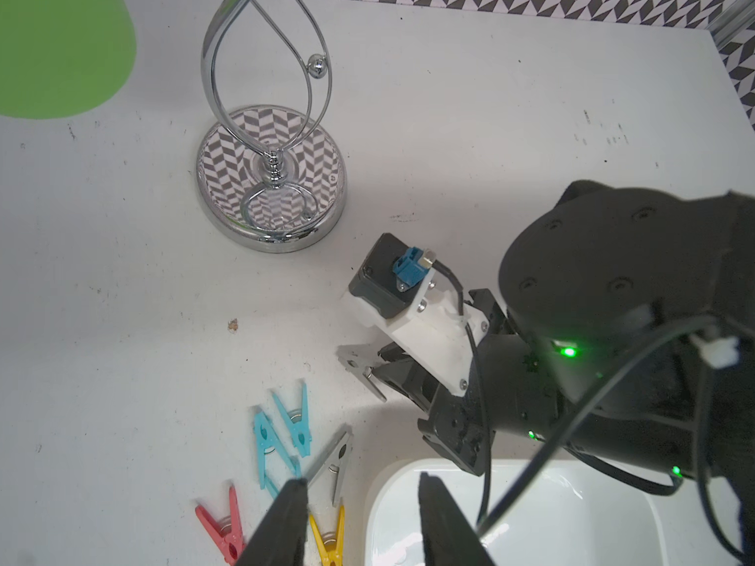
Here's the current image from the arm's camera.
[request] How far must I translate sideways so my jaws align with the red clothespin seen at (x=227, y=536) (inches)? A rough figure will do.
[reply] 3 in left
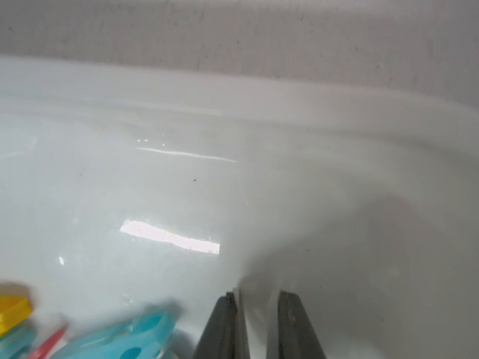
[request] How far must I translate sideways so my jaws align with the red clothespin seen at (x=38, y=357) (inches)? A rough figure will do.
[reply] 4 in left
